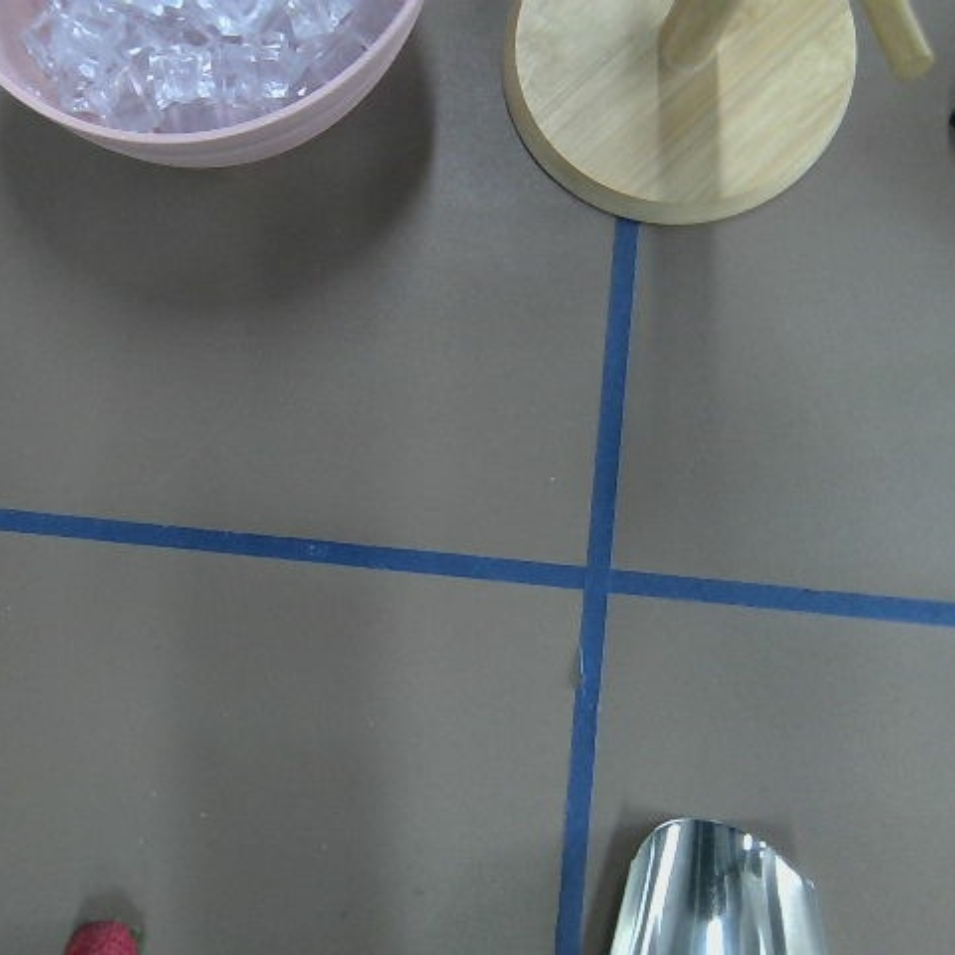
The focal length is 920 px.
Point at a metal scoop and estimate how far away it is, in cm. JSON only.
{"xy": [713, 890], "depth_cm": 36.5}
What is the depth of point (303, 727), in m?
0.397
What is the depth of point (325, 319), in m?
0.412
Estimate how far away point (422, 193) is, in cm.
41.4
